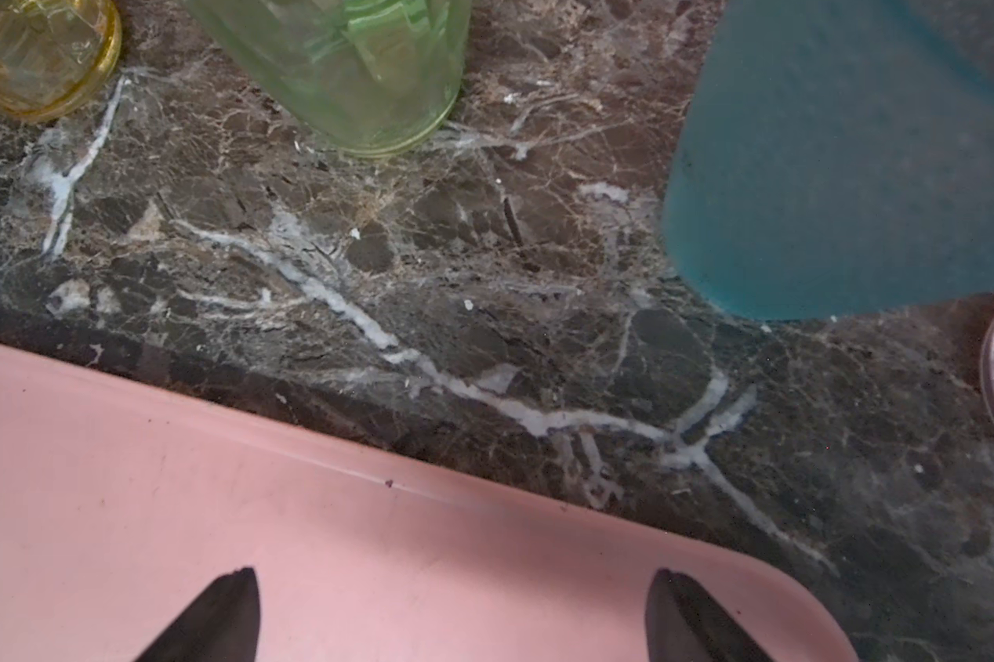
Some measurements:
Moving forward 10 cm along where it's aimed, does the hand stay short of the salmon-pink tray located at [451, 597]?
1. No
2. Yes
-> 1
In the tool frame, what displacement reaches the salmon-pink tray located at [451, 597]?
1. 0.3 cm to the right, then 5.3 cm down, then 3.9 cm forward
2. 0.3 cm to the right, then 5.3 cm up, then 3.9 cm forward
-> 1
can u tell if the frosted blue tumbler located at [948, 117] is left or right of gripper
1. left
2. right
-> 2
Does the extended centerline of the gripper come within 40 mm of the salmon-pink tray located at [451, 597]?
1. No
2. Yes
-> 1
